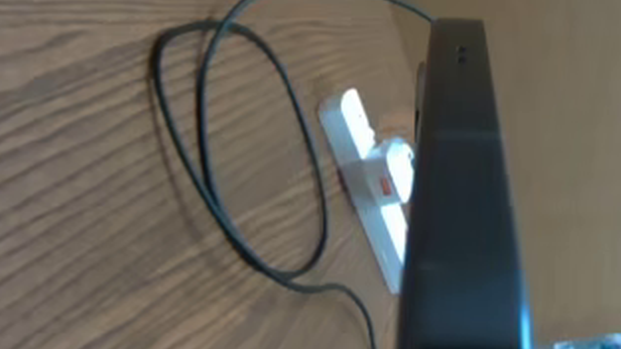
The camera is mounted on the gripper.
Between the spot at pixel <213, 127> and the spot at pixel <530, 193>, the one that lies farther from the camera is the spot at pixel <530, 193>.
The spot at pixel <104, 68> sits 33.5 centimeters from the camera.
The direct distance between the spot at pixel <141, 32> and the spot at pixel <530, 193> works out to 71.8 centimeters.
